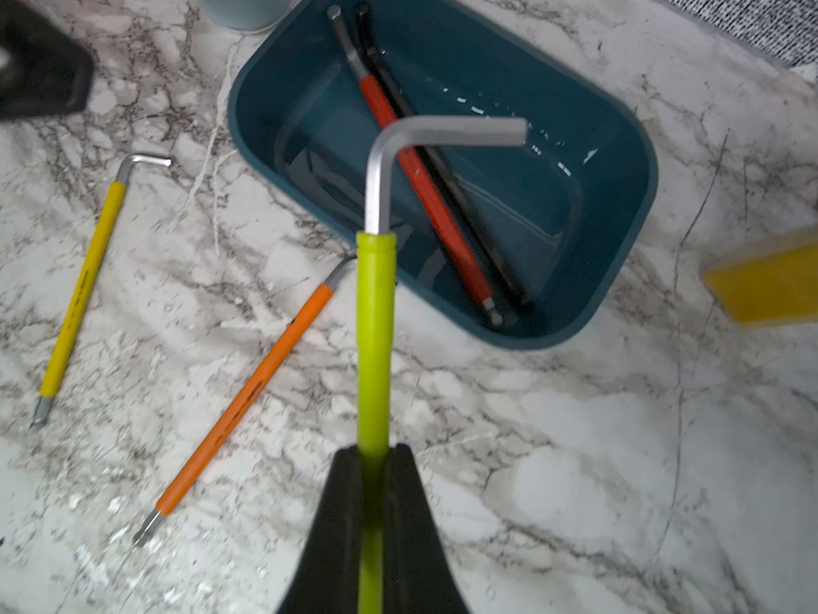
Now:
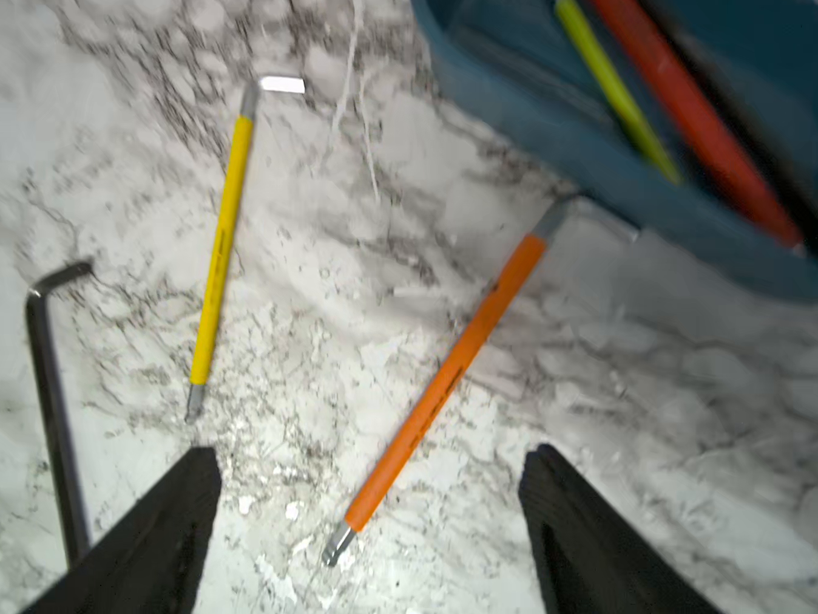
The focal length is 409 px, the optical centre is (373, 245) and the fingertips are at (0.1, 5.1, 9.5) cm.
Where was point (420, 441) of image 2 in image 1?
[226, 442]
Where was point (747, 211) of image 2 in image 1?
[455, 274]
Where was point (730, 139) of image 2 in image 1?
[456, 226]
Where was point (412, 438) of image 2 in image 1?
[216, 438]
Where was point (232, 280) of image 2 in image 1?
[91, 311]
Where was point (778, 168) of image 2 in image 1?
[485, 246]
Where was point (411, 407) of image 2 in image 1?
[221, 414]
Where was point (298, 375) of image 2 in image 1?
[135, 390]
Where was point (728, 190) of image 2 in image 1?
[452, 259]
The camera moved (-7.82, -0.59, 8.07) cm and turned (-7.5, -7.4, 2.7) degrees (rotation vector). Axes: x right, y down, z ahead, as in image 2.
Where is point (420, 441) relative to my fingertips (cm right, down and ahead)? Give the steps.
Match in image 1: (226, 442)
Lens distortion: small
Without the rotation = (226, 442) rotated by (7.5, 7.4, -2.7) degrees = (297, 379)
Shift in x = 297 - 420 = -123 px
Pixels from centre = 297 - 373 = -76 px
Depth = (focal length * move right - pixels from centre * move ahead) / shift = (409 * (-7.82) - (-76) * 8.07) / (-123) = (-3198.38 - (-613.32)) / (-123) = -2585.06 / (-123) = 21.0 cm
Right of the camera ~ 2.5 cm
Down from the camera ~ 9.5 cm
Offset = (right, down, depth) - fingertips = (2.5, 9.5, 21.0) - (0.1, 5.1, 9.5) = (2.4, 4.4, 11.5) cm
Would closing now pinch that exact spot? no
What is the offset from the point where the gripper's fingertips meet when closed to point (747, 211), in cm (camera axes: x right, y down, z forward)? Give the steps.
Match in image 1: (455, 274)
Lens distortion: small
Without the rotation = (455, 274) rotated by (7.5, 7.4, -2.7) degrees = (512, 215)
Shift in x = 512 - 747 = -235 px
Pixels from centre = 512 - 373 = 139 px
Depth = (focal length * move right - pixels from centre * move ahead) / shift = (409 * (-7.82) - 139 * 8.07) / (-235) = (-3198.38 - 1121.73) / (-235) = -4320.11 / (-235) = 18.4 cm
Right of the camera ~ 17.0 cm
Down from the camera ~ -1.4 cm
Offset = (right, down, depth) - fingertips = (17.0, -1.4, 18.4) - (0.1, 5.1, 9.5) = (16.9, -6.5, 8.9) cm
Would closing now pinch that exact spot? no
